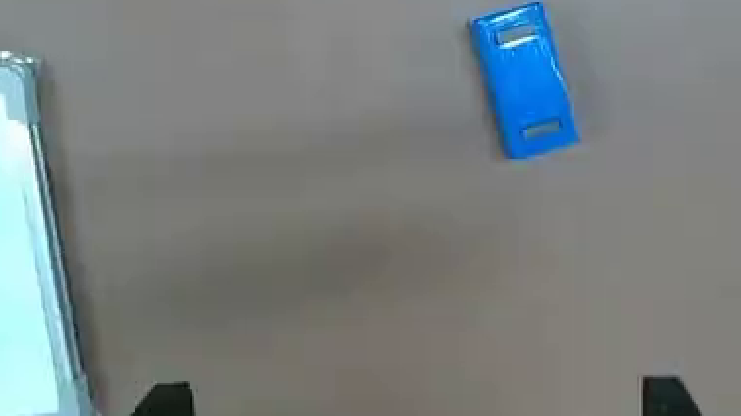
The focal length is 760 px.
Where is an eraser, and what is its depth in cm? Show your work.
Position in the image: (524, 81)
Edges: (505, 10), (544, 154)
Size in pixels = √((544 - 505)² + (154 - 10)²) = 149 px
True size ≈ 10.8 cm
Distance from the camera = focal length · true size / size in pixels = 760 · 10.8 / 149 = 55.1 cm
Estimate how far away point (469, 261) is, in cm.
59.8
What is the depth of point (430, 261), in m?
0.60
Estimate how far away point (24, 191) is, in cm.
57.6
